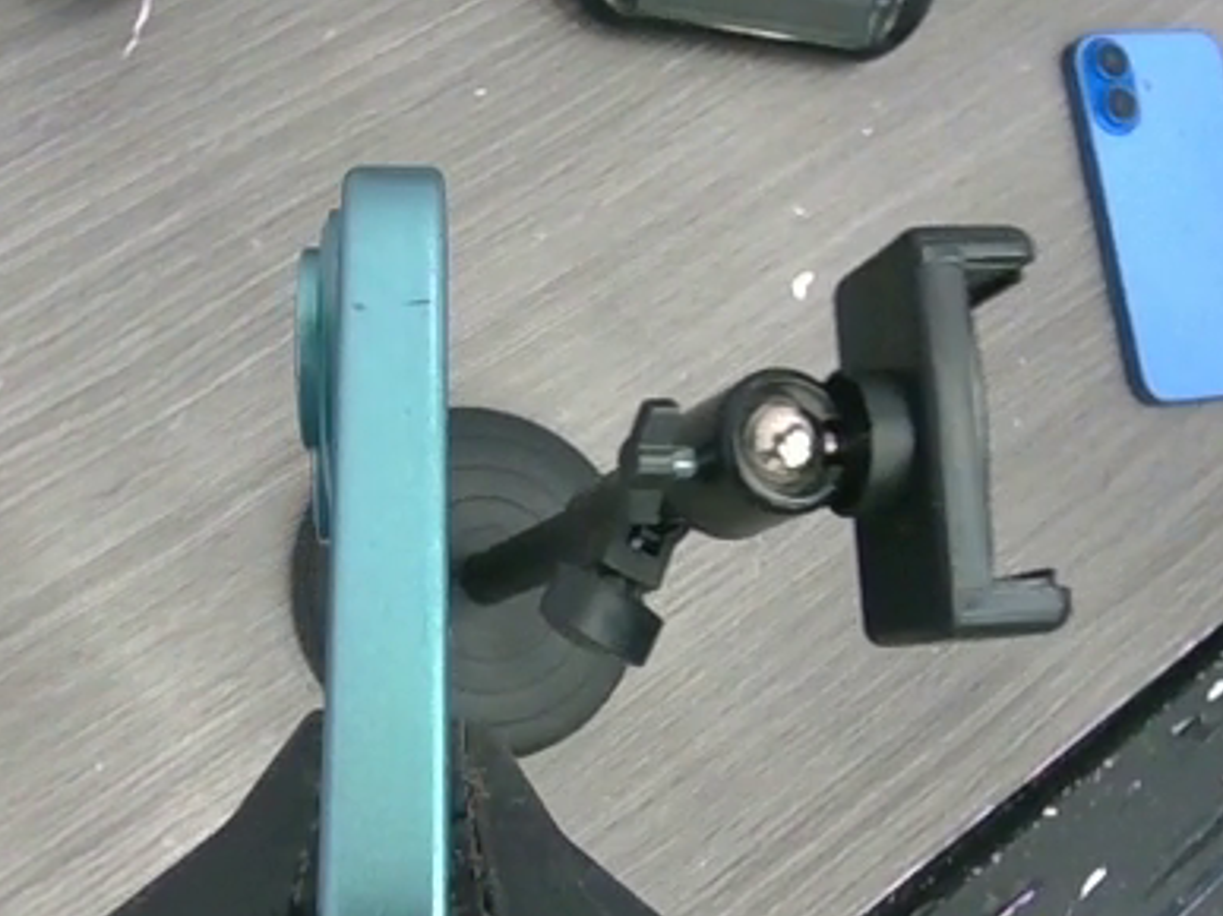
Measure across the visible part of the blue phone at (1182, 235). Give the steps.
Actual size ≈ 14.7 cm
Edges: (1142, 33), (1215, 399)
Size in pixels = √((1215 − 1142)² + (399 − 33)²) = 373 px
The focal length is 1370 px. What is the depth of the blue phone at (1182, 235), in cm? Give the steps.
Depth = focal length × actual size / size in pixels = 1370 × 14.7 / 373 = 54.0 cm
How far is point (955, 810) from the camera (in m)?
0.474
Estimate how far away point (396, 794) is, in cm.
8.3
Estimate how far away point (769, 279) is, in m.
0.482
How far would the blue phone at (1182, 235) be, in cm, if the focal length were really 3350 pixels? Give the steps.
Depth = focal length × actual size / size in pixels = 3350 × 14.7 / 373 = 132.0 cm
